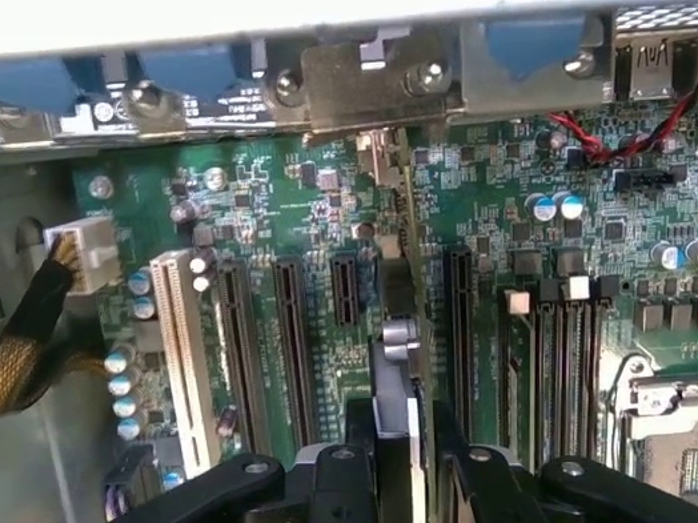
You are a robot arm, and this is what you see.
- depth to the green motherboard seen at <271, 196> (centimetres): 18.7
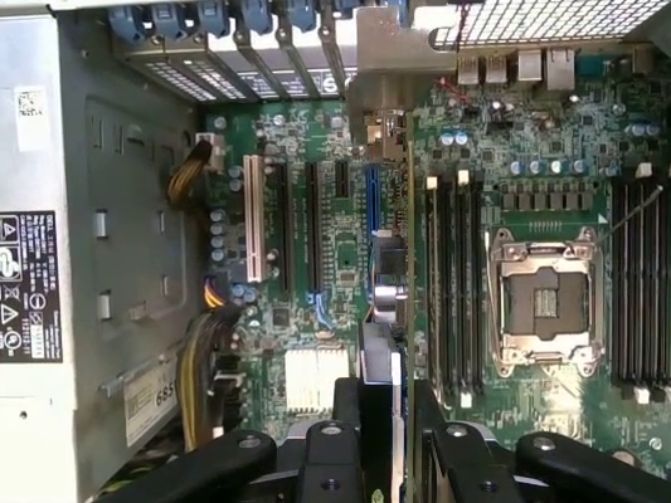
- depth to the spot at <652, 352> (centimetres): 32.6
